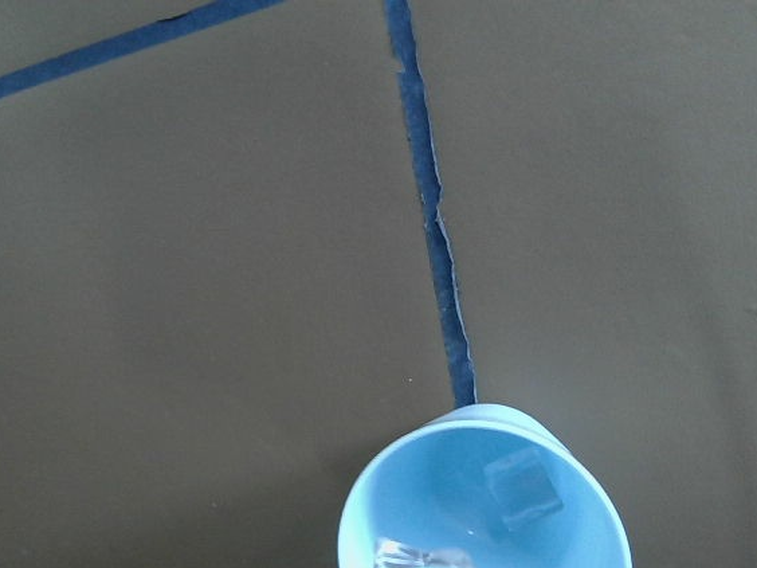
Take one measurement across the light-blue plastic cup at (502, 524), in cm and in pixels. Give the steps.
True size ≈ 7.7 cm
Edges: (350, 494), (628, 550)
Size in the image = sqrt((628 - 350)^2 + (550 - 494)^2) = 284 px
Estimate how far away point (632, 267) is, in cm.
22.7
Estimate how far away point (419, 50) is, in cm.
24.3
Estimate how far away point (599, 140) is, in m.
0.228
